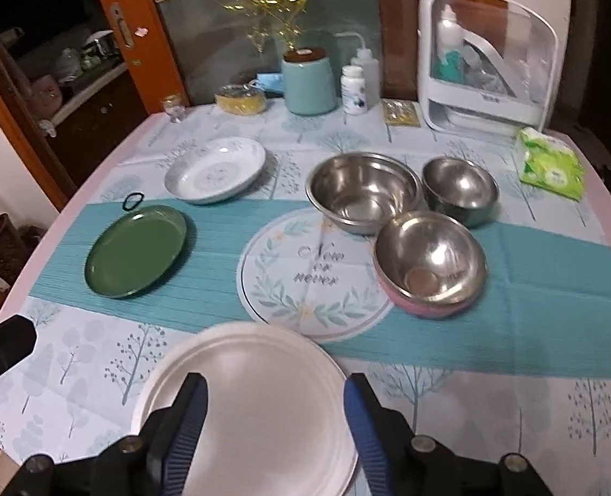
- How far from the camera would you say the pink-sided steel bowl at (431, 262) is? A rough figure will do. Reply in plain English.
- The depth is 0.34 meters.
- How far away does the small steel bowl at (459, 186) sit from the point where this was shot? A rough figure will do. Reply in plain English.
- 0.42 meters or so.
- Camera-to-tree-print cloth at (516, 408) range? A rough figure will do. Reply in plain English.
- Approximately 0.26 meters.
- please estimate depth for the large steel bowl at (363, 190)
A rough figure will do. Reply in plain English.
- Around 0.47 meters.
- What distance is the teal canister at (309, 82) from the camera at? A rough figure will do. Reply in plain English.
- The depth is 0.60 meters.
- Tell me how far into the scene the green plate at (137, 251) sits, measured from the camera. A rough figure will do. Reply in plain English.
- Roughly 0.44 meters.
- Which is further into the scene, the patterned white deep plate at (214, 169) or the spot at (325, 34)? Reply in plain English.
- That's the spot at (325, 34).
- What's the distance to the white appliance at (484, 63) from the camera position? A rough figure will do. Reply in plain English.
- Somewhere near 0.44 meters.
